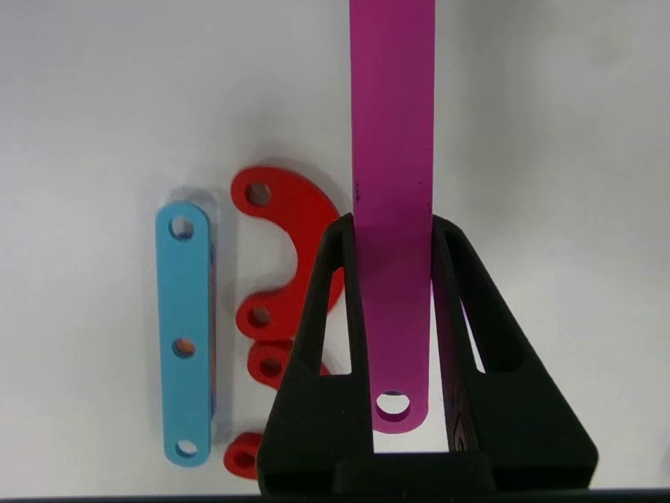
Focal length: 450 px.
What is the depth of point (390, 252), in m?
0.119
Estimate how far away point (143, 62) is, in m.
0.166
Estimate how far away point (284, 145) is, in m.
0.173
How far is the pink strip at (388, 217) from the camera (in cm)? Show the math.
Physical size ≈ 2.0 cm
Endpoints: (354, 217), (432, 217)
Size in the image = 432 - 354 = 78 px
Distance from the camera = focal length · physical size / size in the image = 450 · 2.0 / 78 = 11.5 cm
